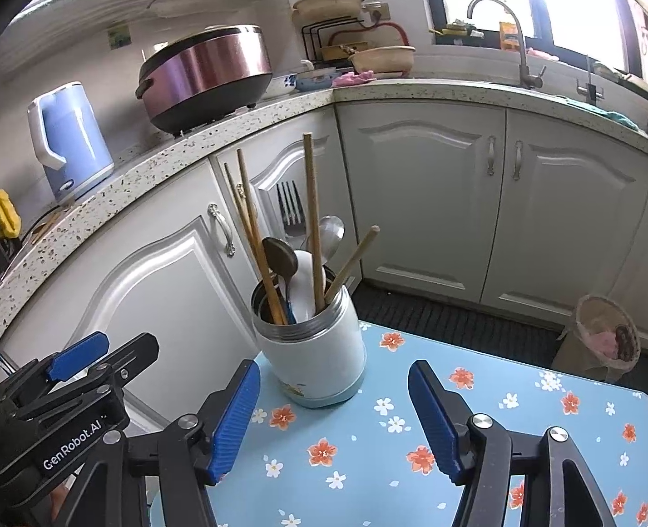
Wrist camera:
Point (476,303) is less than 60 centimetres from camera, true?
no
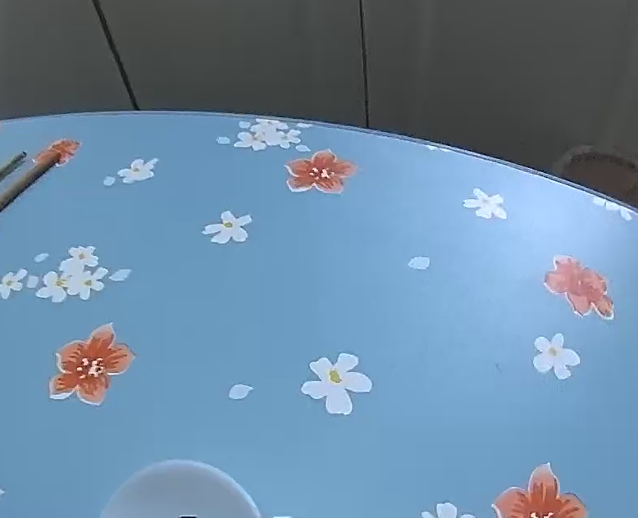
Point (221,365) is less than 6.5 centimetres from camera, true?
no
